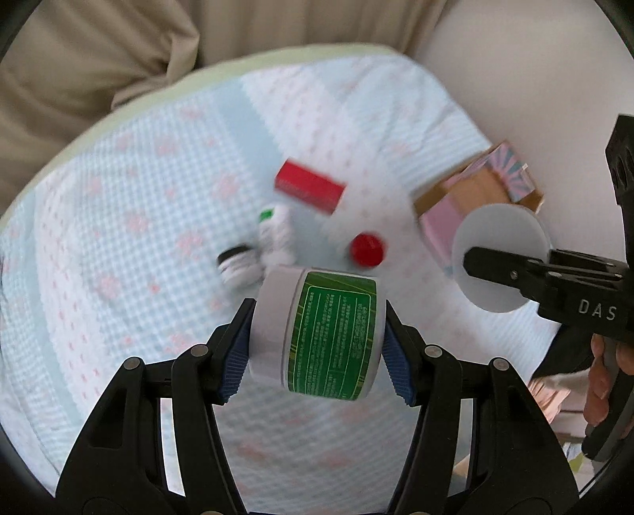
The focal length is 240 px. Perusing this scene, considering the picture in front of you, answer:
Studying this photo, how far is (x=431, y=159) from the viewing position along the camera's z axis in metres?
0.467

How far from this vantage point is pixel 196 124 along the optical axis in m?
0.391

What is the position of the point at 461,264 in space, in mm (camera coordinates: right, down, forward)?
(90, 12, 134)

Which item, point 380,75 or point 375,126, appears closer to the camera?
point 375,126

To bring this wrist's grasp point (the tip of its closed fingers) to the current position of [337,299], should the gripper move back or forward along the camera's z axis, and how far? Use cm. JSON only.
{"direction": "back", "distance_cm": 3.2}

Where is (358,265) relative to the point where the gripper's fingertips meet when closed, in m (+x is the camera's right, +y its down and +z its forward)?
(0.063, -0.004, 0.241)

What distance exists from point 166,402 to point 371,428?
0.308m

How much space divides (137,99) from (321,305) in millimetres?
655

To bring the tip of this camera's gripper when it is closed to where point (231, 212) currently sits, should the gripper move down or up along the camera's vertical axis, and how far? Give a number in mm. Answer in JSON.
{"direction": "up", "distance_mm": 84}

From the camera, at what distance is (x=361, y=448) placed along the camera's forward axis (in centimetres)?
27.5

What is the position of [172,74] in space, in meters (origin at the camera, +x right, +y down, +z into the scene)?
(-0.345, -0.408, 0.401)

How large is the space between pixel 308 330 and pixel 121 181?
17.73 inches

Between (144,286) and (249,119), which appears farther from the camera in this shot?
(249,119)

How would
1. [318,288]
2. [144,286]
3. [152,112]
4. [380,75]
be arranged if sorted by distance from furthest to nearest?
[380,75] → [152,112] → [144,286] → [318,288]

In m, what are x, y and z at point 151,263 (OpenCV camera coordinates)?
(-0.250, 0.028, 0.307)

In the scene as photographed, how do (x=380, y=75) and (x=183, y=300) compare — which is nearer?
(x=183, y=300)

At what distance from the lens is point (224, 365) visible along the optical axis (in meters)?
0.069

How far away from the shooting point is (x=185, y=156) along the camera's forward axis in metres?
0.369

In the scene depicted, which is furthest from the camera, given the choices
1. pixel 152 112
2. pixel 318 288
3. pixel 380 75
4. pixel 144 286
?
pixel 380 75

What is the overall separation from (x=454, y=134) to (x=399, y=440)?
0.676 metres

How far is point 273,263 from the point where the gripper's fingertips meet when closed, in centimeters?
19.3

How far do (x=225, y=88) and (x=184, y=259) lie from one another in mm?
375

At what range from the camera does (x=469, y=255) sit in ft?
0.429

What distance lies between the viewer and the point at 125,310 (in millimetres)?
276

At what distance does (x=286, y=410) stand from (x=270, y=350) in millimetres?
269

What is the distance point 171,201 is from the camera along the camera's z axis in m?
0.341

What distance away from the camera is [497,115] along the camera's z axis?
59.0cm
